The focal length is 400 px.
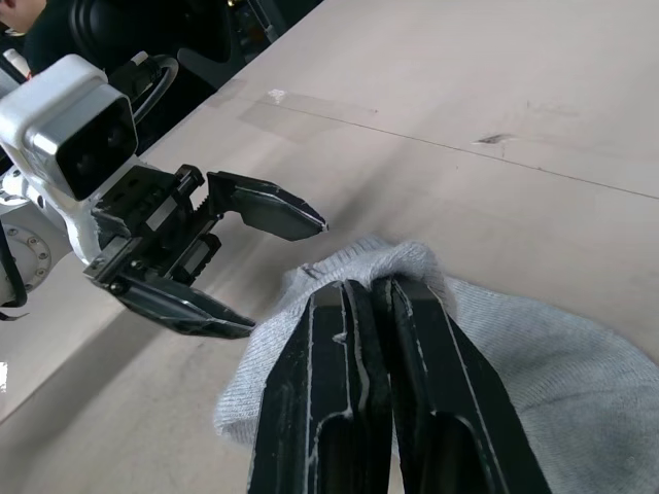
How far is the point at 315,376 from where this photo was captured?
0.062 metres

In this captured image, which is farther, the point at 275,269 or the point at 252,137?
the point at 252,137

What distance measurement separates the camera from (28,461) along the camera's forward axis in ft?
0.828

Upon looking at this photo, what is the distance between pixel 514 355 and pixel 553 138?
5.06 inches

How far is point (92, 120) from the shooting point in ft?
0.503

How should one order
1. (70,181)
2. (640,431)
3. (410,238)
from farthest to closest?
(410,238) → (70,181) → (640,431)

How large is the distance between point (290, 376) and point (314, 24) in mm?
596

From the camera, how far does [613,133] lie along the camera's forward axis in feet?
0.649

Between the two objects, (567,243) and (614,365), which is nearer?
(614,365)

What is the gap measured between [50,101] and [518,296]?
0.197m

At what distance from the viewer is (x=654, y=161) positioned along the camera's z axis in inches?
6.98

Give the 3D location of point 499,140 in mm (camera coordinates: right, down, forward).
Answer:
(100, -61, 233)

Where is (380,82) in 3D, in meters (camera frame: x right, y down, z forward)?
(0.046, -0.143, 0.352)

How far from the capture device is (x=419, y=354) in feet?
0.212

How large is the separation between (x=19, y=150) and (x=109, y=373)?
0.569 feet

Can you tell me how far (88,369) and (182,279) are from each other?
141mm

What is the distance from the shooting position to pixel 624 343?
0.136 metres

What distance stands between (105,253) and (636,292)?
220 millimetres

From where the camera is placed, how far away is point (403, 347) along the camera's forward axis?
0.230 feet

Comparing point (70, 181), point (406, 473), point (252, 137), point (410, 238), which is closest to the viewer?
point (406, 473)

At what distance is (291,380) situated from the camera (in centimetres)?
6.3

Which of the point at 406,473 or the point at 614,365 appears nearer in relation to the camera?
the point at 406,473

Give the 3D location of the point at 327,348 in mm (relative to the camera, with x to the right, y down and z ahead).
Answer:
(0, 17, 66)
